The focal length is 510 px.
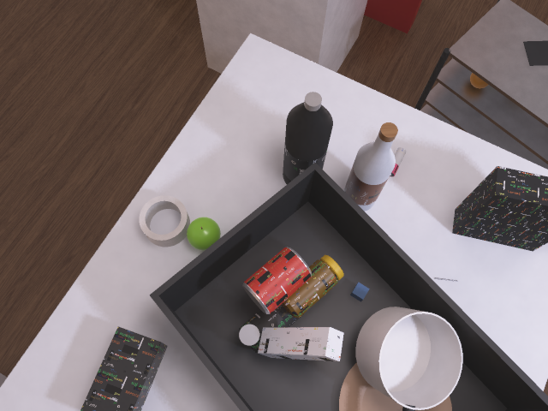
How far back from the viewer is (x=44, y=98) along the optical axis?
7.547 feet

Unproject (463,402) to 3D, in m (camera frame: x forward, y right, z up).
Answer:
(0.997, 0.372, -0.387)

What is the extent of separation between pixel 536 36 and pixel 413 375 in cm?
121.6

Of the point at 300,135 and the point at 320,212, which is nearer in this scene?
the point at 300,135

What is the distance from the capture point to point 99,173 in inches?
85.46

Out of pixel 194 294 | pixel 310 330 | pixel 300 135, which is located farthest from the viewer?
pixel 194 294

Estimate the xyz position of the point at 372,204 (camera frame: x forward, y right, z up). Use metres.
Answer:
(1.122, 0.218, 0.003)

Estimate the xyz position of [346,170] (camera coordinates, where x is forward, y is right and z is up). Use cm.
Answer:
(117.9, 16.8, 8.0)

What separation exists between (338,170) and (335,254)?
0.203m

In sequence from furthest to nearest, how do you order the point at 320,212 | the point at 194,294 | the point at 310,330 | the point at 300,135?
the point at 320,212, the point at 194,294, the point at 300,135, the point at 310,330

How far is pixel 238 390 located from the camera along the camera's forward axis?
1.000 m

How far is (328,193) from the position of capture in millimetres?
1017

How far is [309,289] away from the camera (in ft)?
3.111

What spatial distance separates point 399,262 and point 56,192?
1659 millimetres

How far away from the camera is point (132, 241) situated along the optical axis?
1.110m

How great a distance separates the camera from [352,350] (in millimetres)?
1030

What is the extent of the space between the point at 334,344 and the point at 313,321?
8.03 inches

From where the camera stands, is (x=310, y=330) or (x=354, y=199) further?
(x=354, y=199)

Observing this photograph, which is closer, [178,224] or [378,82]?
[178,224]

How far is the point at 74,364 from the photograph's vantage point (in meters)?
1.016

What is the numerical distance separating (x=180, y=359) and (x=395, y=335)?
0.429m

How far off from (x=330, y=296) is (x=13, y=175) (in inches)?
65.88

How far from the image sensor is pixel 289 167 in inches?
42.16
